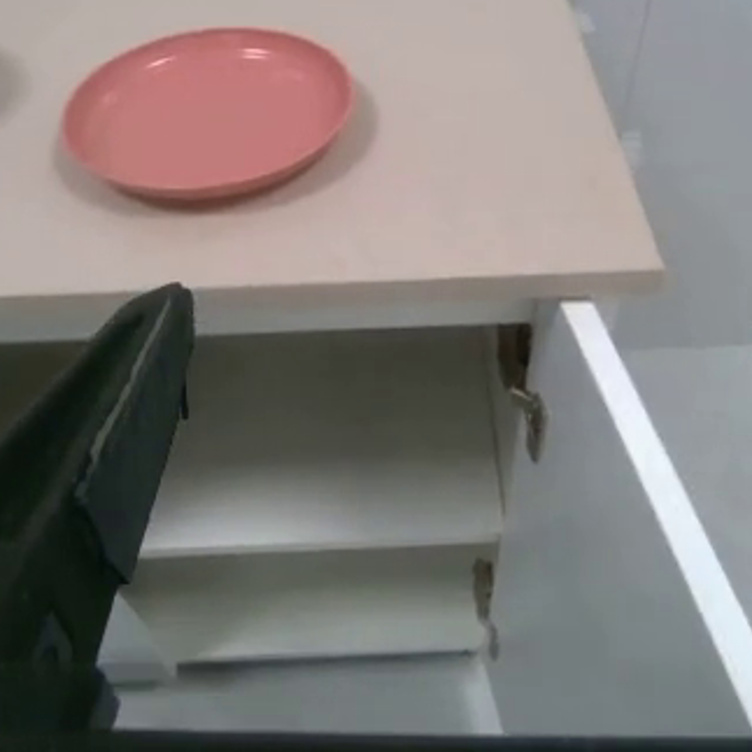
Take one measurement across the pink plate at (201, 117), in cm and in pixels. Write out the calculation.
Physical span ≈ 16.4 cm
Edge pixels: (64, 117), (348, 117)
Span in the image = 348 − 64 = 284 px
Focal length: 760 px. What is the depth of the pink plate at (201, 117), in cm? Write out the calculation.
Distance = focal length × physical span / span in the image = 760 × 16.4 / 284 = 43.9 cm
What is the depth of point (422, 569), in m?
0.935
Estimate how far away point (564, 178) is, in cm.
42.6
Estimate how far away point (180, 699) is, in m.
0.957
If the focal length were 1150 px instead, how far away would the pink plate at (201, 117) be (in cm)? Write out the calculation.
Distance = focal length × physical span / span in the image = 1150 × 16.4 / 284 = 66.4 cm
